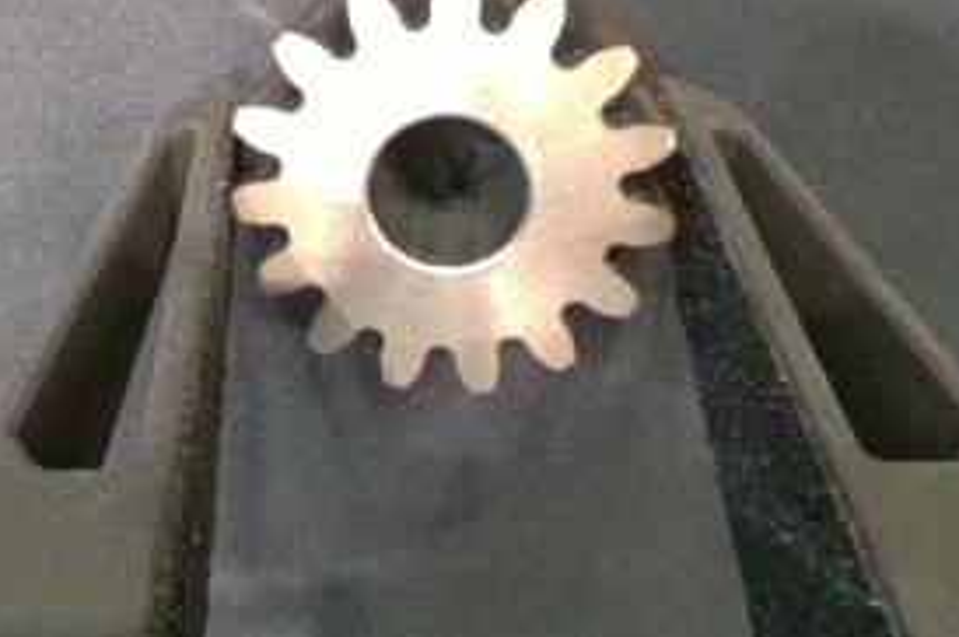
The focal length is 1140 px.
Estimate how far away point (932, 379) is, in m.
0.081
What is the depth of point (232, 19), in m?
0.128
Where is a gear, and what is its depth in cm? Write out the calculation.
Pixel: (442, 106)
Edge pixels: (278, 176), (628, 176)
Span in pixels = 628 - 278 = 350 px
Physical span ≈ 3.4 cm
Depth = focal length * physical span / span in pixels = 1140 * 3.4 / 350 = 11.1 cm
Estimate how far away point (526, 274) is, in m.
0.111
